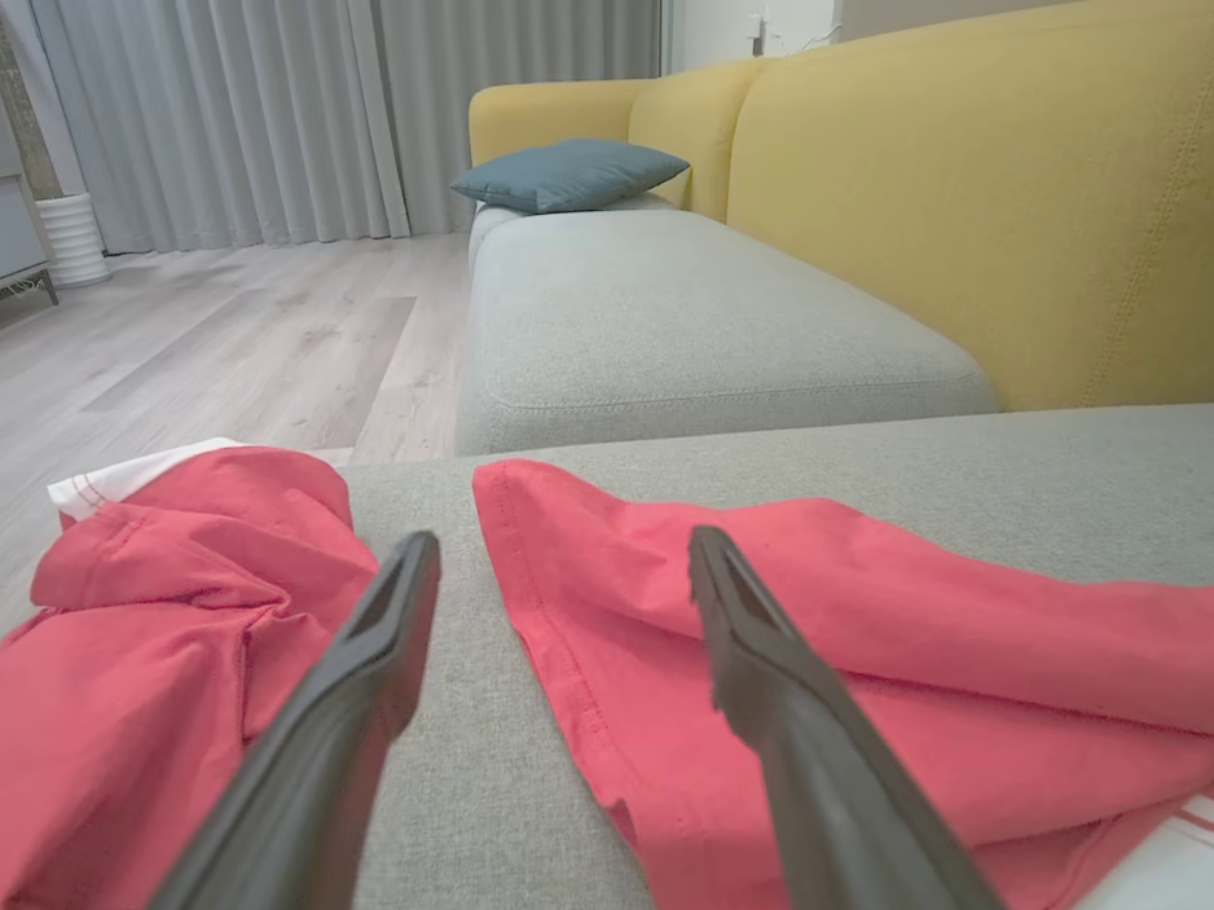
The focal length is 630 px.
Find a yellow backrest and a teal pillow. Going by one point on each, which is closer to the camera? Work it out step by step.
Yellow backrest: at (1026, 193), depth ≈ 63.7 cm
Teal pillow: at (567, 175), depth ≈ 156.5 cm
Comparison: 63.7 < 156.5
Closer: yellow backrest
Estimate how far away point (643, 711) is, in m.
0.231
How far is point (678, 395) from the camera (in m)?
0.614
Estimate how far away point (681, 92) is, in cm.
182.9
